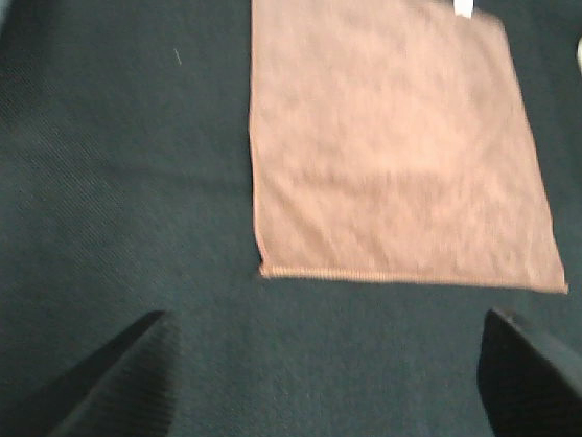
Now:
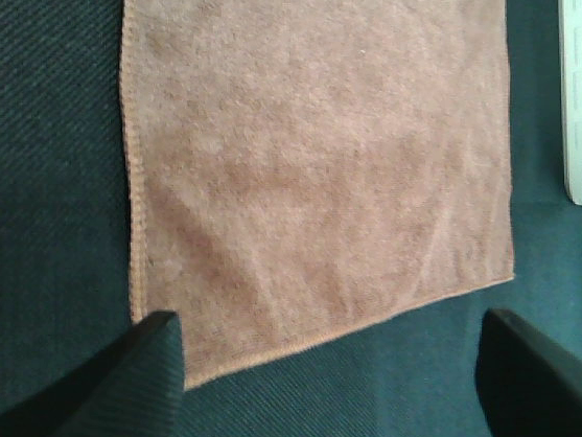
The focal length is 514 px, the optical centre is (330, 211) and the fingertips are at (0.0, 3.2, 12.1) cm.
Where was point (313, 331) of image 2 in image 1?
[364, 268]
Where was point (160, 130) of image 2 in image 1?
[267, 151]
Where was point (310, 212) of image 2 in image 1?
[358, 203]
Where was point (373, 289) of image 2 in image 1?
[410, 256]
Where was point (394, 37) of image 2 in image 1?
[415, 117]
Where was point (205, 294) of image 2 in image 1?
[292, 229]
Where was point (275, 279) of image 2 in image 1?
[334, 233]
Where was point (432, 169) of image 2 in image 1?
[458, 193]
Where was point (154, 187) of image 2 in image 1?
[264, 174]
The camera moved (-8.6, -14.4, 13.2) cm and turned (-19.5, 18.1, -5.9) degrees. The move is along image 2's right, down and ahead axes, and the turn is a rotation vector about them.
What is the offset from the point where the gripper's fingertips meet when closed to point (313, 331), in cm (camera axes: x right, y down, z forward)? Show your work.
In image 1: (364, 268)
Lens distortion: small
With the camera's turn undone = (364, 268) rotated by (19.5, -18.1, 5.9) degrees = (199, 83)
Shift in y = 83 - 331 = -248 px
Pixels from centre = 83 - 211 = -128 px
Depth = (focal length * move down - pixels from centre * move ahead) / shift = (514 * (-14.4) - (-128) * 13.2) / (-248) = (-7401.6 - (-1689.6)) / (-248) = -5712 / (-248) = 23.0 cm
Right of the camera = (x - centre x) * depth / focal length = (313 - 330) * 23.0 / 514 = -0.8 cm
Down from the camera = (y - centre y) * depth / focal length = (331 - 211) * 23.0 / 514 = 5.4 cm
Offset = (right, down, depth) - fingertips = (-0.8, 5.4, 23.0) - (0.0, 3.2, 12.1) = (-0.8, 2.2, 10.9) cm
Between the fingers? no
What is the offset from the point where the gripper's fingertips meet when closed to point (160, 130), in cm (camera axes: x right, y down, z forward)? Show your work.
In image 1: (267, 151)
Lens distortion: small
With the camera's turn undone = (267, 151) rotated by (19.5, -18.1, 5.9) degrees = (88, -77)
Shift in y = -77 - 130 = -207 px
Pixels from centre = -77 - 211 = -288 px
Depth = (focal length * move down - pixels from centre * move ahead) / shift = (514 * (-14.4) - (-288) * 13.2) / (-207) = (-7401.6 - (-3801.6)) / (-207) = -3600 / (-207) = 17.4 cm
Right of the camera = (x - centre x) * depth / focal length = (160 - 330) * 17.4 / 514 = -5.8 cm
Down from the camera = (y - centre y) * depth / focal length = (130 - 211) * 17.4 / 514 = -2.7 cm
Offset = (right, down, depth) - fingertips = (-5.8, -2.7, 17.4) - (0.0, 3.2, 12.1) = (-5.8, -5.9, 5.3) cm
Between the fingers? no
